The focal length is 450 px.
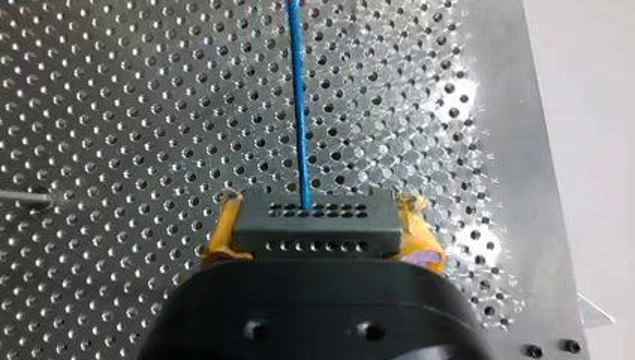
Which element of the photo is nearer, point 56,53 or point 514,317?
point 514,317

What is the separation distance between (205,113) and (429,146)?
0.185 meters

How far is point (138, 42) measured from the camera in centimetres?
37.4

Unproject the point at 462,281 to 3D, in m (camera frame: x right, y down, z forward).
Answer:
(0.116, 0.076, 0.357)

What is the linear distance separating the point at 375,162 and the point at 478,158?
0.083 metres

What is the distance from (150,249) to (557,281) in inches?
12.81

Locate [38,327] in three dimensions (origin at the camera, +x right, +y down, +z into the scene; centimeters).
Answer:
(-22.5, 11.5, 36.4)

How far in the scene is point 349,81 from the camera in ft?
1.228

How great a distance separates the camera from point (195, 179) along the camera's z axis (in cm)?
36.7

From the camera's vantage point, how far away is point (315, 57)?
371 millimetres

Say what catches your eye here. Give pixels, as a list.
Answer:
- blue cable [300,113]

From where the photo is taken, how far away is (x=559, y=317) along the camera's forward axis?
0.354m

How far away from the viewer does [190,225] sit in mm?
364

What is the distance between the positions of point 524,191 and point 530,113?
64 millimetres

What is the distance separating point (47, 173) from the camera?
37.1 cm

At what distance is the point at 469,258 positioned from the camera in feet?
1.176
